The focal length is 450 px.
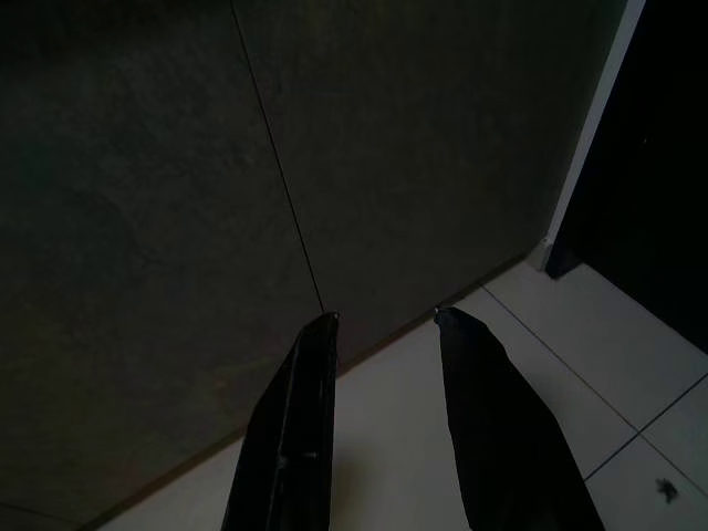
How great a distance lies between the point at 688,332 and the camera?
0.902 m

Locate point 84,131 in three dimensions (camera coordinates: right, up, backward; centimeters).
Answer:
(-21.8, 9.9, -35.9)

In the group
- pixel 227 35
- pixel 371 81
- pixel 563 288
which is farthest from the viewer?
pixel 563 288

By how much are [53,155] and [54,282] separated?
0.138m

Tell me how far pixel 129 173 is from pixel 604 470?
2.896ft

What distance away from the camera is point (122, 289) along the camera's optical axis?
1.575 ft

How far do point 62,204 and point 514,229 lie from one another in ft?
2.590

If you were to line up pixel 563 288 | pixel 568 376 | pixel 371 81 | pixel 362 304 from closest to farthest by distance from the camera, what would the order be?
pixel 371 81
pixel 362 304
pixel 568 376
pixel 563 288

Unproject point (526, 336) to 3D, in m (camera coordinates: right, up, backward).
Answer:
(0.371, -0.180, -0.969)

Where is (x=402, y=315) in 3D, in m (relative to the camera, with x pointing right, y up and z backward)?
(0.094, -0.123, -0.895)

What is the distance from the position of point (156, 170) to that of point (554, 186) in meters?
0.751

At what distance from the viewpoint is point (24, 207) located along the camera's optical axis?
37.2 cm

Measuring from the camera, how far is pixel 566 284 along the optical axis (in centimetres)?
105.2

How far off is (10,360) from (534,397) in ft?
1.812

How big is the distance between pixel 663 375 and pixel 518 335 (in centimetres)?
28.3

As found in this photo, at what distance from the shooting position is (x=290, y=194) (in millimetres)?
523

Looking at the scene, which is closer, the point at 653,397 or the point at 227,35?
the point at 227,35

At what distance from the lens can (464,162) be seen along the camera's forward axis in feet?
2.193

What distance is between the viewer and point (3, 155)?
0.340 m

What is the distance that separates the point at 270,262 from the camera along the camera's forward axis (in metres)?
0.581

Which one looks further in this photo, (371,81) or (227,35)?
(371,81)

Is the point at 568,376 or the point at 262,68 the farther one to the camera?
the point at 568,376

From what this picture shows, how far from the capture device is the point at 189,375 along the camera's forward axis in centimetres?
64.1
